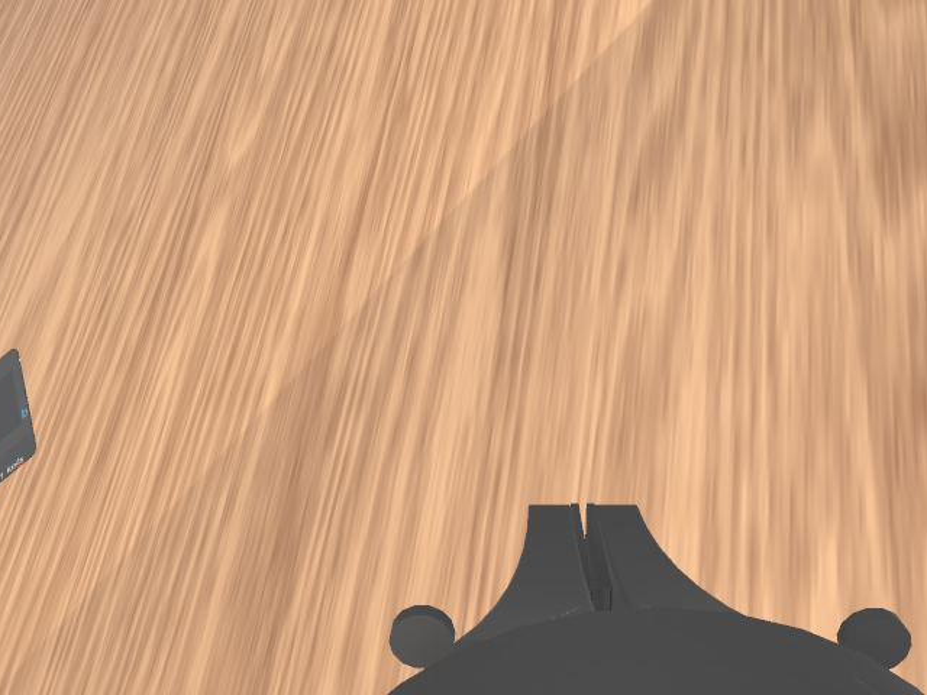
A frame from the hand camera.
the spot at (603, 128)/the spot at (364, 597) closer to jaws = The spot at (364, 597).
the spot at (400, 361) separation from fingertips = 5 inches.
